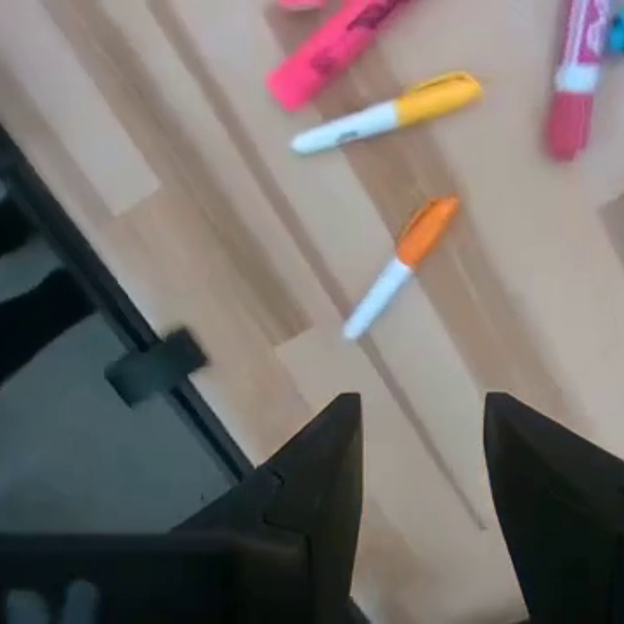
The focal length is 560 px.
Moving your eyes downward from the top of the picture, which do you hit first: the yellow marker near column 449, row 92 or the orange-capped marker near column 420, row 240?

the yellow marker

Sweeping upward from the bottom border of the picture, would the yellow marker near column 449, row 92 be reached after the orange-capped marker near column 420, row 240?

yes

